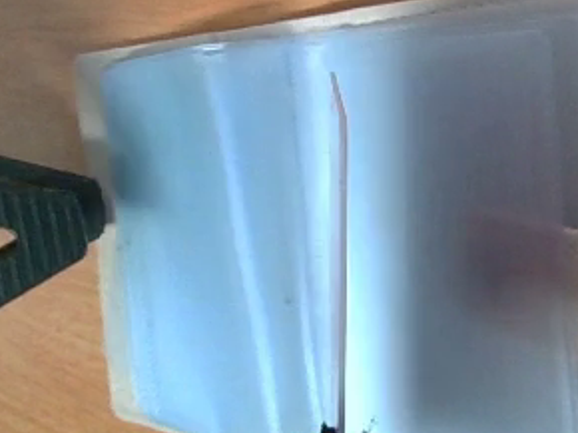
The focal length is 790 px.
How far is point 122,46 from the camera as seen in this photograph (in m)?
0.21

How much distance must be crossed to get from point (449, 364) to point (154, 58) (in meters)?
0.10

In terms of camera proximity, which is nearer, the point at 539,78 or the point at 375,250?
the point at 539,78

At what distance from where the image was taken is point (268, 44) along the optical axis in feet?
0.54

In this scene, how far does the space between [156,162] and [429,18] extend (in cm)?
8.4

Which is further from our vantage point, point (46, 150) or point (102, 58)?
point (46, 150)

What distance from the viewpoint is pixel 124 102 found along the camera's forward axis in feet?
0.67

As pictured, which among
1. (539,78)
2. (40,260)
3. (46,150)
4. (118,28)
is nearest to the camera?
(539,78)

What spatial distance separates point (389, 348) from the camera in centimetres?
15.6

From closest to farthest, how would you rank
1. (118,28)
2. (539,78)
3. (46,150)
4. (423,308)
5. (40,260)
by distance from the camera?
(539,78) → (423,308) → (40,260) → (118,28) → (46,150)

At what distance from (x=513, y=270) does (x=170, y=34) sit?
0.10 metres

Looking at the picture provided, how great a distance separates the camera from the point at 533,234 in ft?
0.43

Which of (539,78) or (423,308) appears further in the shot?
(423,308)

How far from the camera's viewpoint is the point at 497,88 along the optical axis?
0.433ft

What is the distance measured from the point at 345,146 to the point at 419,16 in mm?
28

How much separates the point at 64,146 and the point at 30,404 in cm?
10.3

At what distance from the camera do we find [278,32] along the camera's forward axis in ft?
0.55

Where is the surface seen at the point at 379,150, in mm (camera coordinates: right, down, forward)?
(17, -13, 149)

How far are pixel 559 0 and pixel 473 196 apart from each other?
0.04 meters

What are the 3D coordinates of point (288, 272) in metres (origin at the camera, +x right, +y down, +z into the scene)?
(0.000, 0.012, 0.171)

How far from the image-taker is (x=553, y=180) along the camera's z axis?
12.8 cm

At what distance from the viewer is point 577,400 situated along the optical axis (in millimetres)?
130

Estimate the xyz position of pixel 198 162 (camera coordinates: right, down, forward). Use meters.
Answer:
(-0.021, -0.013, 0.184)
